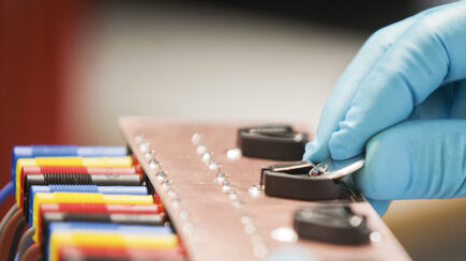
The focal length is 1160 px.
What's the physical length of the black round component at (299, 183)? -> ~0.025 m.
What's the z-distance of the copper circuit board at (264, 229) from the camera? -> ~0.303 m.
